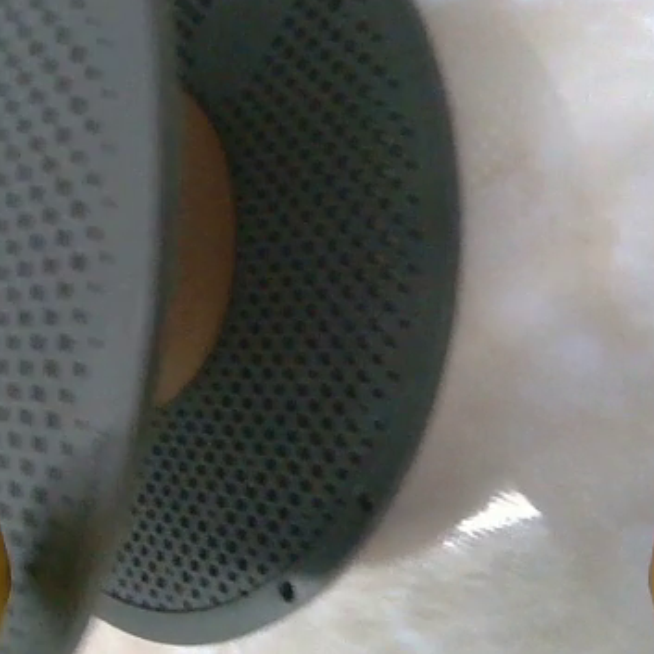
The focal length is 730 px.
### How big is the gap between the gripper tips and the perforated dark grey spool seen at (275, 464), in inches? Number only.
2.5

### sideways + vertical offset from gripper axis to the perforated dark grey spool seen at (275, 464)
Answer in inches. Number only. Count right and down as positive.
-0.4, 1.3

